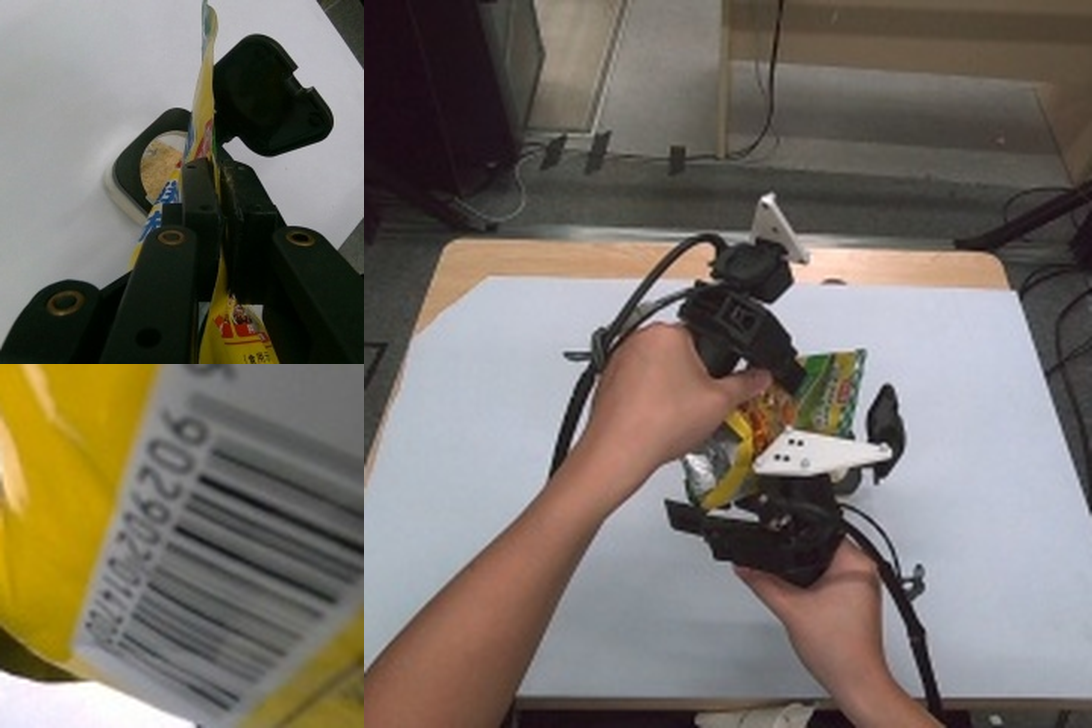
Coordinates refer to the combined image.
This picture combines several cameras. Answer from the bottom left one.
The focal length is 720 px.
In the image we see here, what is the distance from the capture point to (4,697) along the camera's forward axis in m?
0.258

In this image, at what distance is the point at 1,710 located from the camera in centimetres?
25.5

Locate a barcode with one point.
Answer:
[303,447]

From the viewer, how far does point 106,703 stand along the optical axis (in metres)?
0.250

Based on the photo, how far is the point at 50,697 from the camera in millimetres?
255
